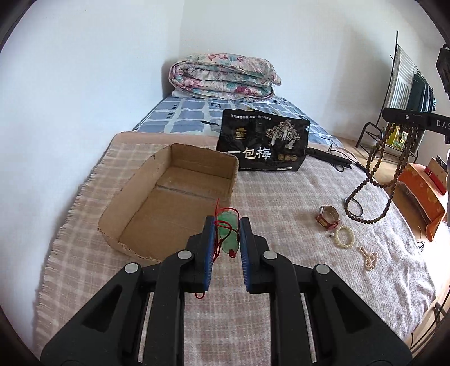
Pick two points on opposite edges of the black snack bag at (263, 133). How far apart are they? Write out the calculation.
Actual span ≈ 14.4 cm
Opposite edges: (257, 170), (267, 113)
Span in pixels = √((267 - 257)² + (170 - 113)²) = 58 px
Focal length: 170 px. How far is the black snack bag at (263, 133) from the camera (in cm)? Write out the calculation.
Distance = focal length × actual span / span in pixels = 170 × 14.4 / 58 = 42.2 cm
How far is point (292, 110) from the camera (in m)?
1.158
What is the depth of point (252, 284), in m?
0.065
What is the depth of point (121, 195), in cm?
24.8
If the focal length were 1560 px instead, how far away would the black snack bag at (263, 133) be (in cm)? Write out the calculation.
Distance = focal length × actual span / span in pixels = 1560 × 14.4 / 58 = 387.3 cm
